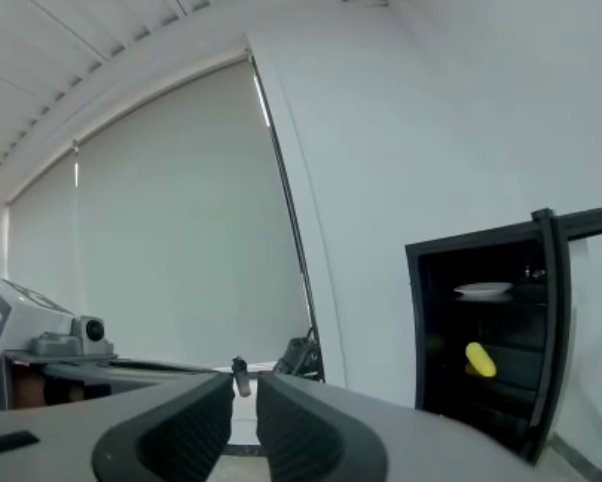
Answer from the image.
(1) How far does the spot at (208, 183) lie from the point of view of this shot?
(a) 1.34 m
(b) 0.48 m
(c) 0.80 m
(d) 0.29 m
Solution: (a)
(2) Depth estimate for the spot at (146, 106), please.
(a) 1.40 m
(b) 0.28 m
(c) 0.48 m
(d) 0.82 m
Solution: (a)
(3) For the log: distance between the spot at (115, 115) and the spot at (226, 255)?
(a) 1.57 m
(b) 0.85 m
(c) 5.35 m
(d) 2.89 m
Solution: (a)
(4) Depth to the spot at (228, 67), please.
(a) 0.71 m
(b) 1.00 m
(c) 1.40 m
(d) 1.97 m
Solution: (c)
(5) Estimate how far from the lens the spot at (115, 115) is.
(a) 2.41 m
(b) 1.35 m
(c) 4.30 m
Solution: (b)
(6) Estimate the real-world distance between the spot at (158, 179) and the spot at (146, 106).
(a) 1.09 m
(b) 0.70 m
Solution: (b)
